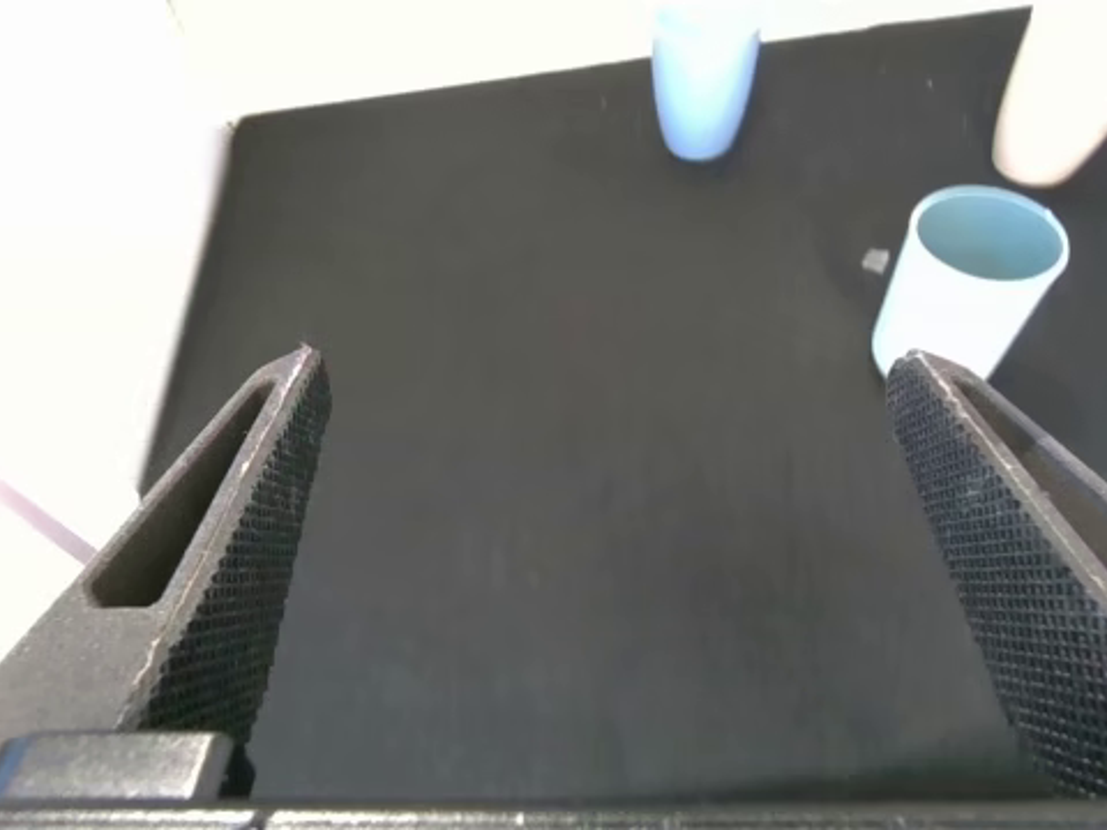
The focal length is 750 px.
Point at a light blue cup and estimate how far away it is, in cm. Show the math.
Position in the image: (702, 77)
Edge pixels: (653, 80), (752, 80)
Apparent span = 752 - 653 = 99 px
True span ≈ 6.9 cm
Depth = focal length * true span / apparent span = 750 * 6.9 / 99 = 52.3 cm
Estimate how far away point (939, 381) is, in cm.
11.0
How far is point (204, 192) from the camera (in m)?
0.609
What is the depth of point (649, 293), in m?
0.497
